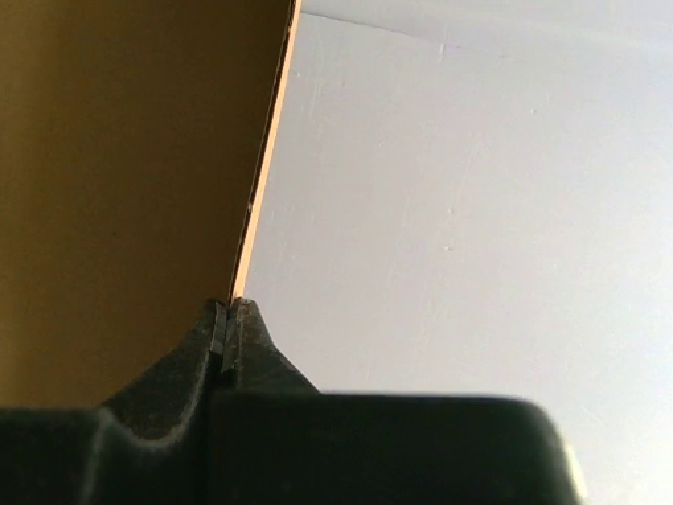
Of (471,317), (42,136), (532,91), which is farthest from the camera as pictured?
(471,317)

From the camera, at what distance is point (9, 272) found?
0.507ft

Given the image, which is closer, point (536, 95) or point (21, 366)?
point (21, 366)

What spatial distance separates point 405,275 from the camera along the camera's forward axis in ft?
2.131

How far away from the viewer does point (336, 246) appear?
0.639 meters

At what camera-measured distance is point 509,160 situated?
0.629m

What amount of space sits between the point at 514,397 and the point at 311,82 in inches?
16.51

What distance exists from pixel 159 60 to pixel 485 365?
0.592m

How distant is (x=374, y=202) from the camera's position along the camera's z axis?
63.2cm

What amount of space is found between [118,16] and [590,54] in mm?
573

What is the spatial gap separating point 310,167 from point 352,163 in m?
0.045

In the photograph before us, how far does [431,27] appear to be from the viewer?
598 mm

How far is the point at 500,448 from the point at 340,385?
0.654m

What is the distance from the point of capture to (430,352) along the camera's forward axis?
2.194 ft

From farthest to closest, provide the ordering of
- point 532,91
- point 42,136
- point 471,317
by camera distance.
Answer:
point 471,317
point 532,91
point 42,136

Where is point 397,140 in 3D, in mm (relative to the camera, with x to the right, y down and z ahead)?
(62, -119, 620)

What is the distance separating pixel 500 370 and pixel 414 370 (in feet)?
0.313

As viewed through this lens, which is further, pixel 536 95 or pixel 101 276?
pixel 536 95

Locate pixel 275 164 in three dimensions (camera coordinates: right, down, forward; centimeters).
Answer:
(-6.8, -9.6, 61.9)

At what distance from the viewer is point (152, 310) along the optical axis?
0.161 metres

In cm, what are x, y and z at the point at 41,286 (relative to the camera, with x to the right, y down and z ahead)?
(-8.6, 1.0, 15.7)

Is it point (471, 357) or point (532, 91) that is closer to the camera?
point (532, 91)

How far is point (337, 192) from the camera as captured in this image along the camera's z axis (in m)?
0.628
